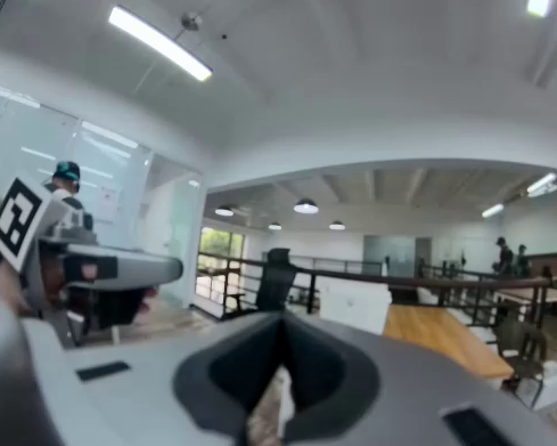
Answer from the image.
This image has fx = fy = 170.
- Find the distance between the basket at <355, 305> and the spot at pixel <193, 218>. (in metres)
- Best guess: 2.779 metres.
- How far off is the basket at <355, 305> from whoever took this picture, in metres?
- 0.731 metres from the camera.
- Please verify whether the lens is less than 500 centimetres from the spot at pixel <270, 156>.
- Yep
